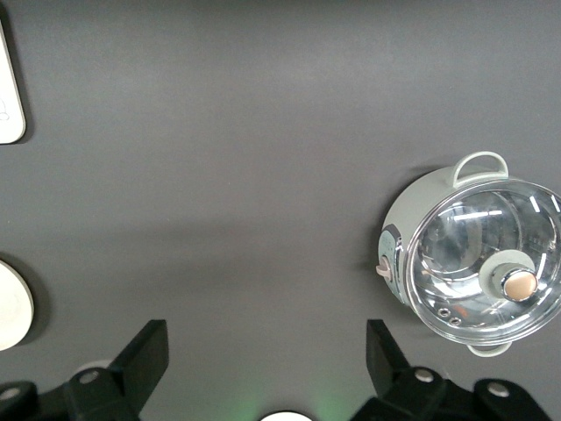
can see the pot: True
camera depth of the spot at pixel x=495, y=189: 44.5 cm
